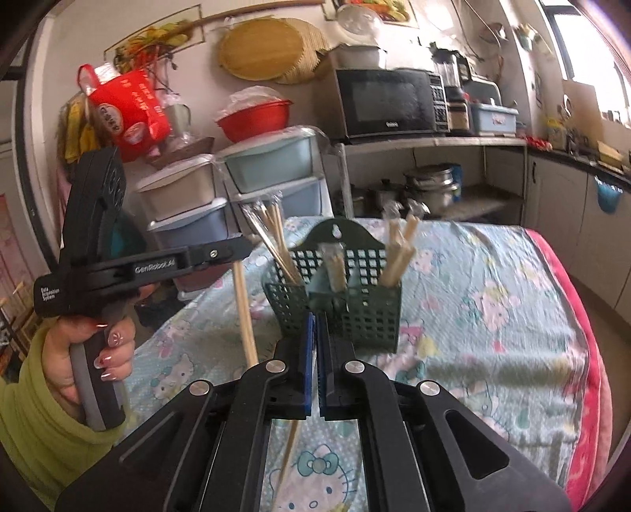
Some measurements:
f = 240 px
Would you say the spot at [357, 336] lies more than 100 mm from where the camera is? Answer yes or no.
Yes.
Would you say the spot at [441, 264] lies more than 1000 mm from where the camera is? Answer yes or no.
No.
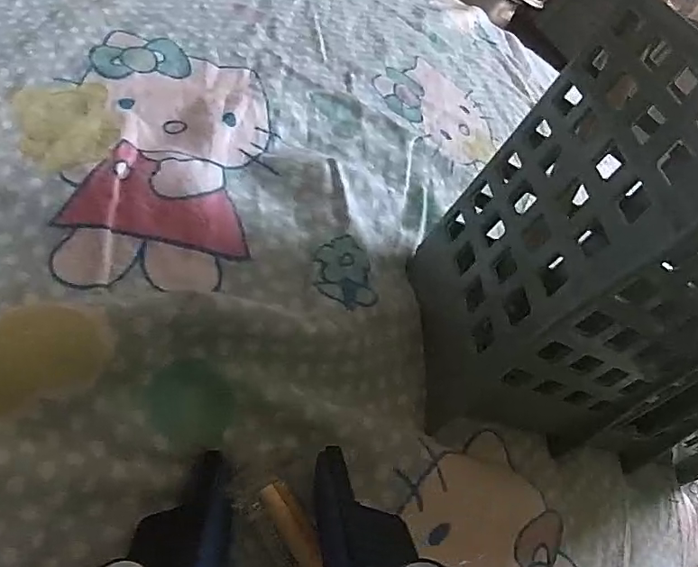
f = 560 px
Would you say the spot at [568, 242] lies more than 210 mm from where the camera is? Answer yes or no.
No.
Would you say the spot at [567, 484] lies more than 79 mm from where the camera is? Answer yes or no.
Yes.
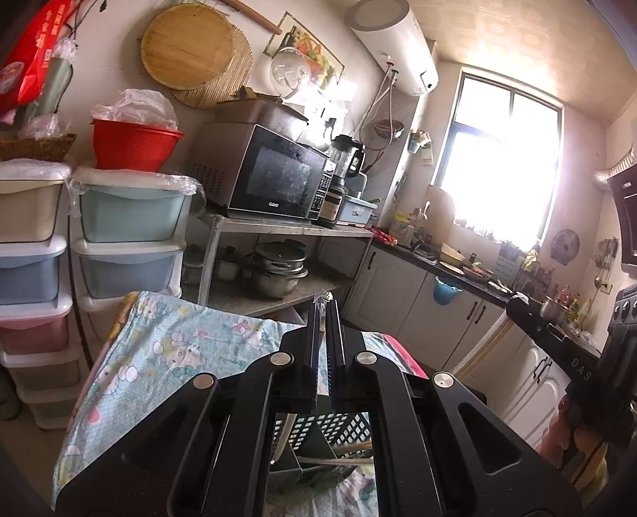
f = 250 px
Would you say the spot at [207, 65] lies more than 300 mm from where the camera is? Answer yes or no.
Yes.
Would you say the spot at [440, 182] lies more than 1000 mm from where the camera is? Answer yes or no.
Yes.
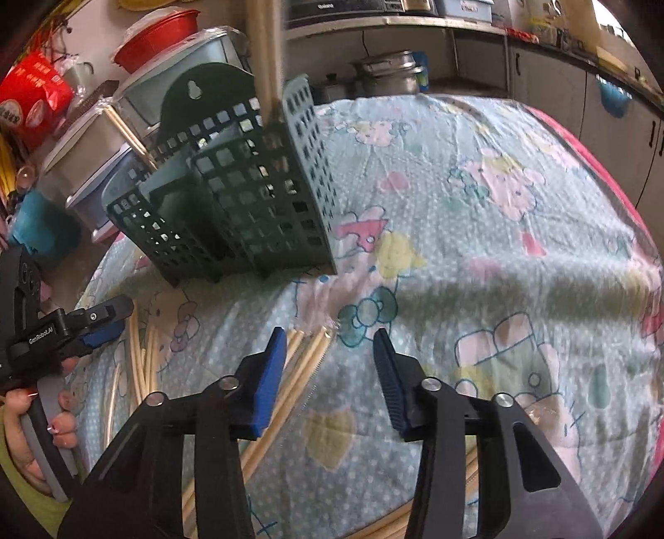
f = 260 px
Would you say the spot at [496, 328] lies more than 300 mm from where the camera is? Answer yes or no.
No.
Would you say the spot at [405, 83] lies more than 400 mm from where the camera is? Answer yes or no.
Yes.
